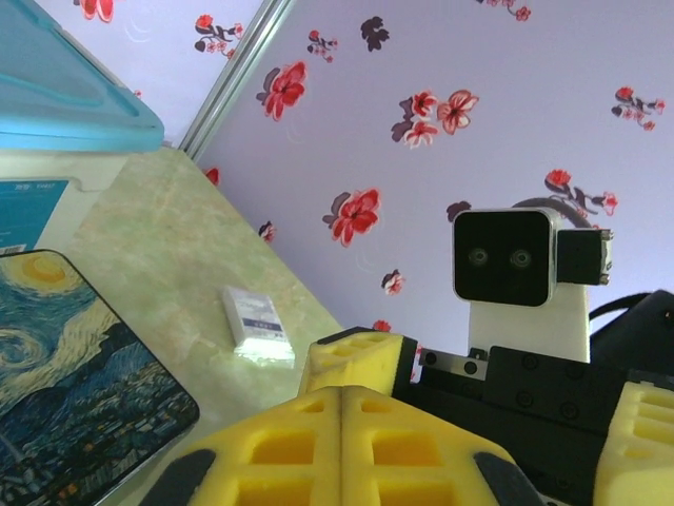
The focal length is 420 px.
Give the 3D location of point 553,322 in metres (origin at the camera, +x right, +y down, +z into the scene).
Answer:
(0.088, 0.028, 0.168)

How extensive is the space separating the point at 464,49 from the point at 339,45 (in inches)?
8.61

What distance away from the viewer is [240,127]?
32.79 inches

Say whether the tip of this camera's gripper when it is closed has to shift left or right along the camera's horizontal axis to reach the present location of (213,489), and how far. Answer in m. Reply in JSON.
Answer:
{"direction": "left", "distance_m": 0.018}

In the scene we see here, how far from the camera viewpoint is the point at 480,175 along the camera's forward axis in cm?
65.8

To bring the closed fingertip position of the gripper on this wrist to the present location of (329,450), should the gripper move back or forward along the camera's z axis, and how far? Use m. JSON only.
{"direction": "back", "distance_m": 0.031}

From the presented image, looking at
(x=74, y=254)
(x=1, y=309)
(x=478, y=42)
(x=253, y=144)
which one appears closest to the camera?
(x=1, y=309)

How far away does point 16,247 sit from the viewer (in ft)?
1.15

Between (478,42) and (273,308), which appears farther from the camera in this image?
(478,42)

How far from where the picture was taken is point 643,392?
123 mm

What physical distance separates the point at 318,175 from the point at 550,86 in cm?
40.1

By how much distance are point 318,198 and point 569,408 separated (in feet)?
2.15

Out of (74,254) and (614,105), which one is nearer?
(74,254)

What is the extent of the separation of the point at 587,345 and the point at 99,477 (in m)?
0.25

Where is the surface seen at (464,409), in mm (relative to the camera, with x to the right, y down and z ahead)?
(55, 67, 176)

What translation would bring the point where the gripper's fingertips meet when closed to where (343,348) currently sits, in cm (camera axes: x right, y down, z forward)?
(0.2, 0.8, 6.9)

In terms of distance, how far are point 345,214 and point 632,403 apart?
2.147ft

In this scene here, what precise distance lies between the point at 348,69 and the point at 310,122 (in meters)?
0.12

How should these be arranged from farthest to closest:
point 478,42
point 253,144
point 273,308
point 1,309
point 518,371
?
point 253,144 > point 478,42 > point 273,308 > point 1,309 > point 518,371

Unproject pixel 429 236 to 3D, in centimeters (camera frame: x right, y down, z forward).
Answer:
(15.5, -2.7, 69.9)

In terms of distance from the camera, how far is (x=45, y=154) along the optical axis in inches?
11.50

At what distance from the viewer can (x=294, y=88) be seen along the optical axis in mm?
776

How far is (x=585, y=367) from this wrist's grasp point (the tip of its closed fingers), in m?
0.11

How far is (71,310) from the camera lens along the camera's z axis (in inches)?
11.28

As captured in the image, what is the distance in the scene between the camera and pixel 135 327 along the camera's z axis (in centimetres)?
42.2

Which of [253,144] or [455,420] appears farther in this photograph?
[253,144]

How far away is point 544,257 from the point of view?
16.7cm
